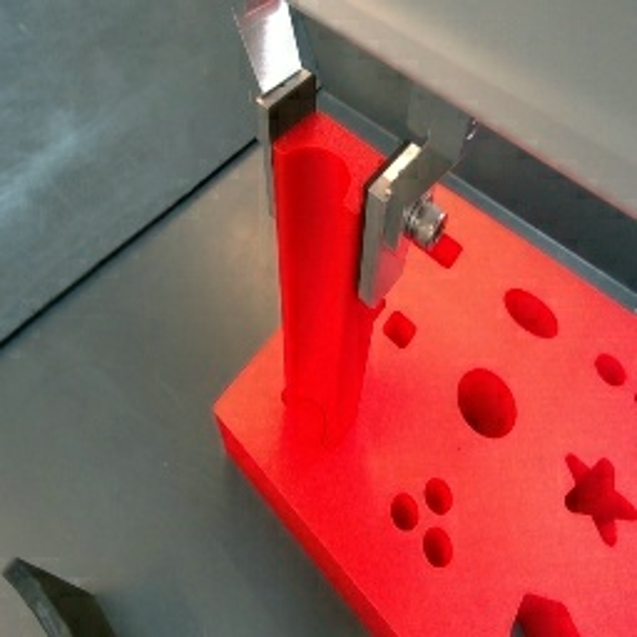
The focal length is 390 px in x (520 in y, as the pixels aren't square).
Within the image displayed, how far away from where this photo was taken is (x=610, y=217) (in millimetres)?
325

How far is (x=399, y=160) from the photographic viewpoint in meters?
0.103

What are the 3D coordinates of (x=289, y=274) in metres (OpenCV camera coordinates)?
(-0.008, -0.012, 0.146)

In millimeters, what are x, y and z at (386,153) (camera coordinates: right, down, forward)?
(80, -132, 412)

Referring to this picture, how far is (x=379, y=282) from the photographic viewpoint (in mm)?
120

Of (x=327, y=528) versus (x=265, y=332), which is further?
(x=265, y=332)

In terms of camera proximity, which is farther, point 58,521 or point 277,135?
point 58,521

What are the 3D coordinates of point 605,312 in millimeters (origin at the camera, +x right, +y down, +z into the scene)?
(201, -3, 262)

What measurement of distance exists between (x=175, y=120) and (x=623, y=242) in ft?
1.324

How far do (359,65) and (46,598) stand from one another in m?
0.424

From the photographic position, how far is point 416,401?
0.227m

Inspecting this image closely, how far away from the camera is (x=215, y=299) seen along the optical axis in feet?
1.036

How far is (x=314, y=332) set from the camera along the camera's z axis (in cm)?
15.1

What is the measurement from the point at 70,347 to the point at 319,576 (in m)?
0.220

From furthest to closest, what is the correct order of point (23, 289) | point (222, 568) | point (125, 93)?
1. point (125, 93)
2. point (23, 289)
3. point (222, 568)

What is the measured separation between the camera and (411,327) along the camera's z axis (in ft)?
0.841

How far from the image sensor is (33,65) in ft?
1.001

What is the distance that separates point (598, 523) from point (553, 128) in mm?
221

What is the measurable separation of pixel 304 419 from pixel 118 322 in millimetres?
183

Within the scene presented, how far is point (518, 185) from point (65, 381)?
1.319 feet

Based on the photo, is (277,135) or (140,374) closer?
(277,135)

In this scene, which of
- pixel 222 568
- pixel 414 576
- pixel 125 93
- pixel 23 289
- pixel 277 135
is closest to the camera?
pixel 277 135

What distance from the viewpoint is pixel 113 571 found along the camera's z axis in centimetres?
22.5
